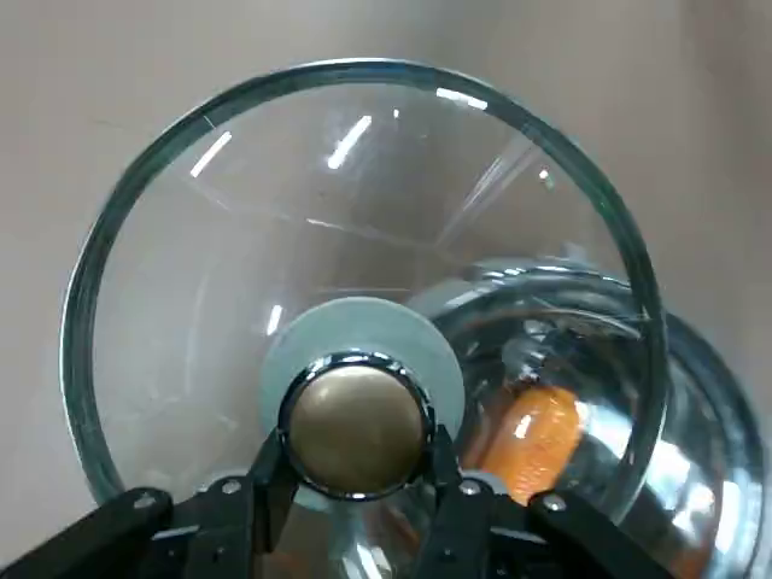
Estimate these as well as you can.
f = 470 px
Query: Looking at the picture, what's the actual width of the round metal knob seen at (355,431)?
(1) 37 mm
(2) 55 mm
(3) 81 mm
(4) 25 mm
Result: (1)
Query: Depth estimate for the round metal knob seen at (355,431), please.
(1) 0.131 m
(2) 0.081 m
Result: (1)
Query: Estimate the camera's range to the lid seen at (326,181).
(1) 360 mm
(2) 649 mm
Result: (1)
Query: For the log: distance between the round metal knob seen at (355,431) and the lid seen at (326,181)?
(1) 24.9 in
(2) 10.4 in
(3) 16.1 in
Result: (2)
